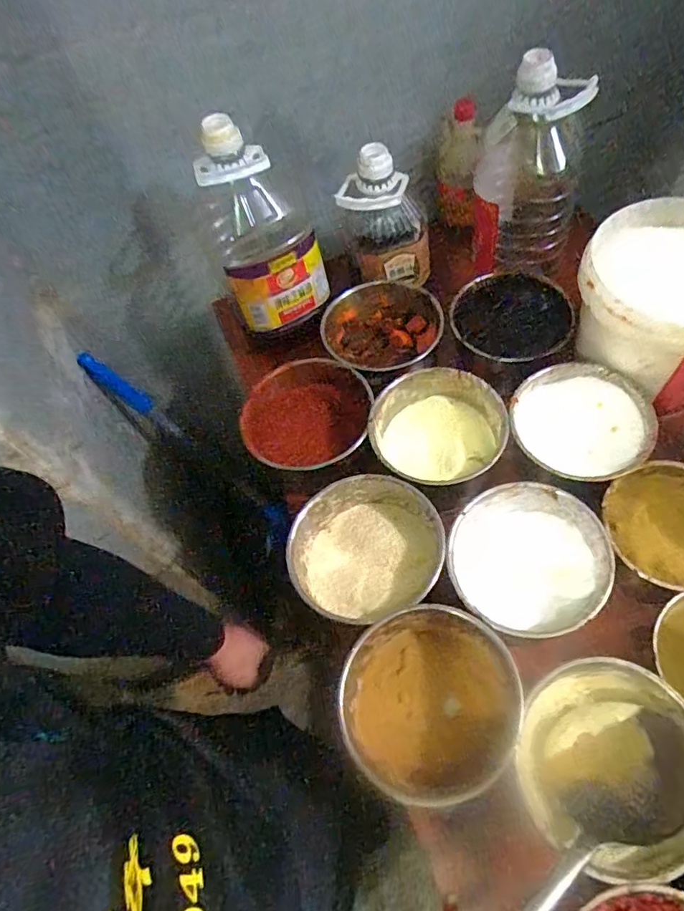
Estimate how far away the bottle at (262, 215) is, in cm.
75.5
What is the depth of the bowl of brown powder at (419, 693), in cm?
55.6
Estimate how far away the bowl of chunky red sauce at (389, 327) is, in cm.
80.4
